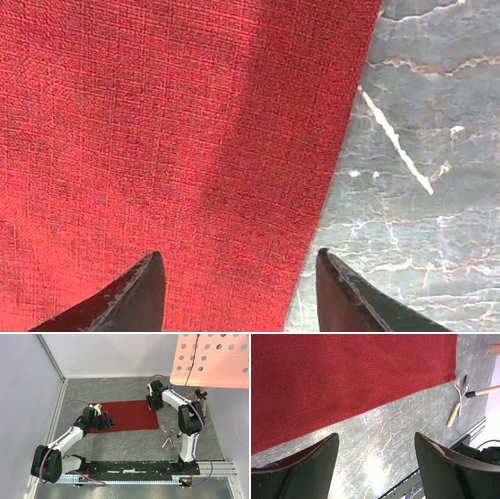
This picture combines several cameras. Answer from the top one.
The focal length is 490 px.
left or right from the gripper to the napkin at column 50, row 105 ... Left
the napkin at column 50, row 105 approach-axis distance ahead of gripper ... 4.3 cm
